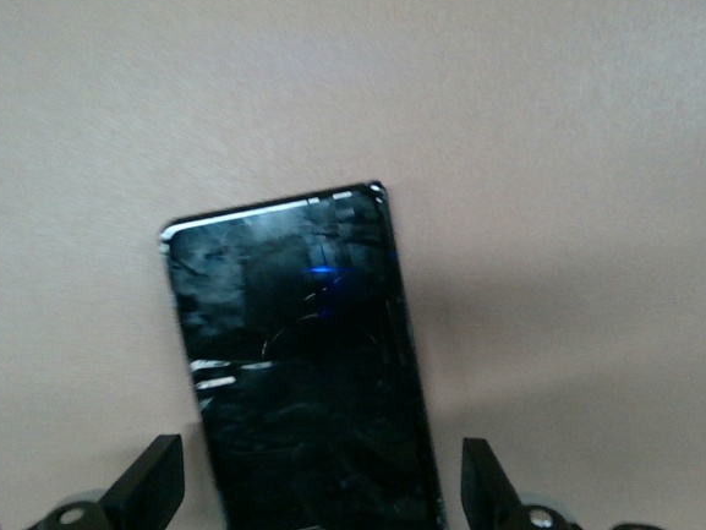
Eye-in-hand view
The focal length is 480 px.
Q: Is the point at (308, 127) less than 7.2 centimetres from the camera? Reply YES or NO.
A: NO
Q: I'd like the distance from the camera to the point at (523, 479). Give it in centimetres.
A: approximately 16.6 centimetres
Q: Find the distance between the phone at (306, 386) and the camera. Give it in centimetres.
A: approximately 15.1 centimetres
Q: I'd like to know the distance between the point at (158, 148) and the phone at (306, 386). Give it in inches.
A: approximately 3.6 inches
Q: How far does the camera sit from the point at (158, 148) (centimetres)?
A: approximately 15.4 centimetres
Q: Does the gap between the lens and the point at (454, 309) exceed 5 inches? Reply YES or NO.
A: YES
